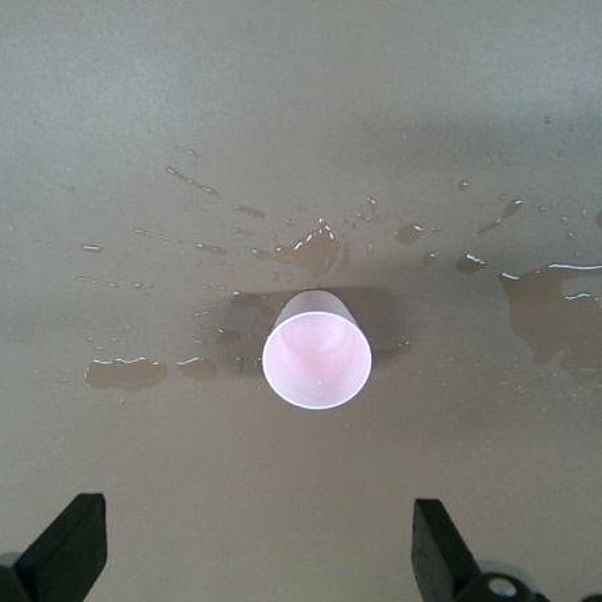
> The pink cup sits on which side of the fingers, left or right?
right
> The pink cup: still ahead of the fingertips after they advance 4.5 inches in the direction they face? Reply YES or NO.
YES.
